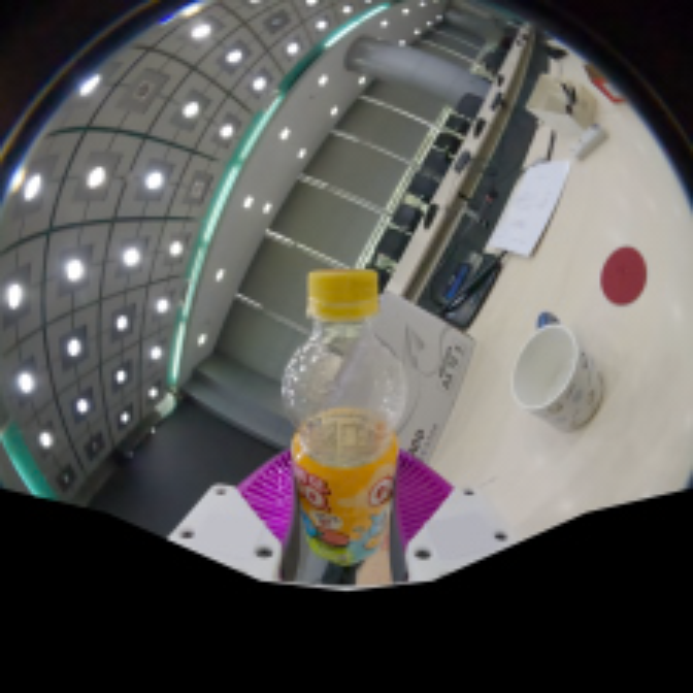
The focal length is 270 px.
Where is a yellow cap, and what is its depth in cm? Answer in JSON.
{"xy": [351, 289], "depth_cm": 9.3}
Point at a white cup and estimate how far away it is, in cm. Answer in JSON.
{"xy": [555, 378], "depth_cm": 25.4}
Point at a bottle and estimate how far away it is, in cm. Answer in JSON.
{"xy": [351, 481], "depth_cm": 10.1}
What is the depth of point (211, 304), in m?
4.187
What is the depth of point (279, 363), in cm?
537.8
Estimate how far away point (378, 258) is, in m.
4.655
